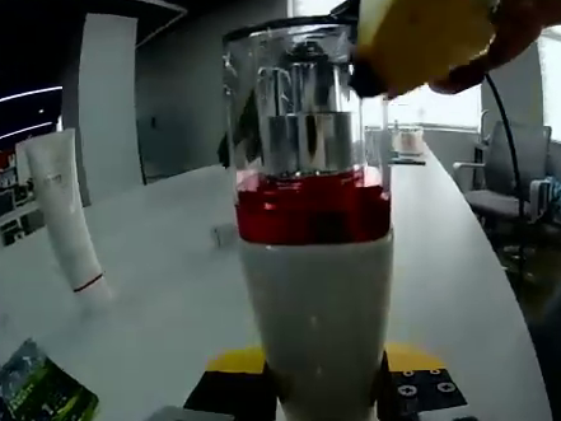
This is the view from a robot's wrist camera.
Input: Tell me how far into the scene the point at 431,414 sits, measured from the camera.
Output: Roughly 4.6 centimeters
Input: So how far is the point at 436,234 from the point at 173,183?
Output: Roughly 90.7 centimeters
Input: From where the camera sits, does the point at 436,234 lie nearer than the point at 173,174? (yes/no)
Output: Yes
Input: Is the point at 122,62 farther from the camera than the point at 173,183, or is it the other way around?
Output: The point at 122,62
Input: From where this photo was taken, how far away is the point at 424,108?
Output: Roughly 197.3 centimeters
